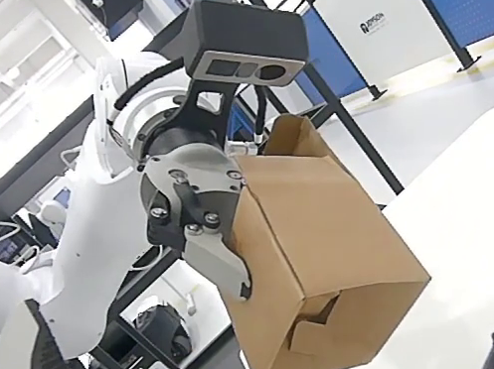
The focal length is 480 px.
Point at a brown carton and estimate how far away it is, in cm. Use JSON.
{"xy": [335, 276], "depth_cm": 23.8}
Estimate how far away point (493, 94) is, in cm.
269.7
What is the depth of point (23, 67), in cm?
482.9
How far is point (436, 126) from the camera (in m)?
2.948
